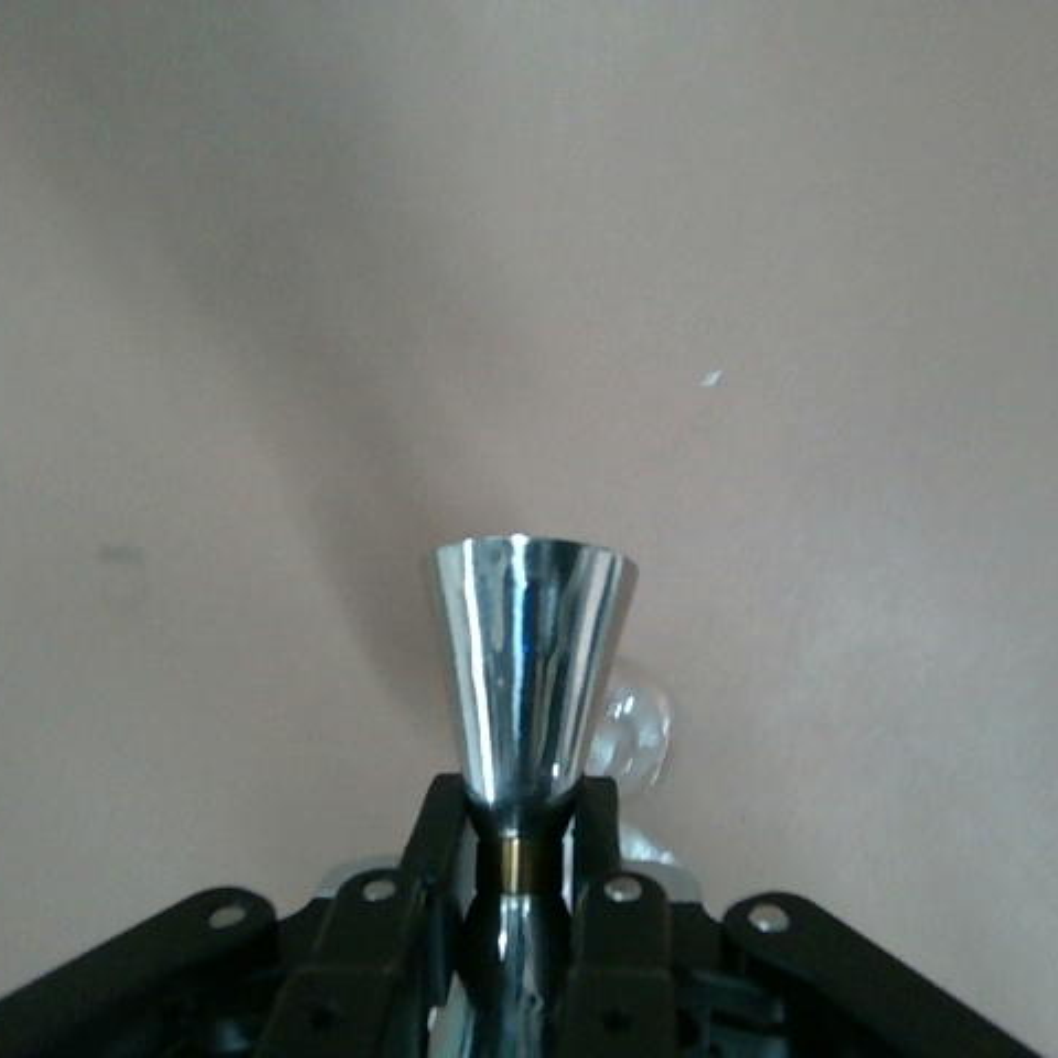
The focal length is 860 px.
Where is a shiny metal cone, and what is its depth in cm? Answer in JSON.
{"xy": [532, 607], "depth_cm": 14.9}
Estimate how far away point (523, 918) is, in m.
0.141
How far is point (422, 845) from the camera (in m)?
0.134
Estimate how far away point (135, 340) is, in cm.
32.7
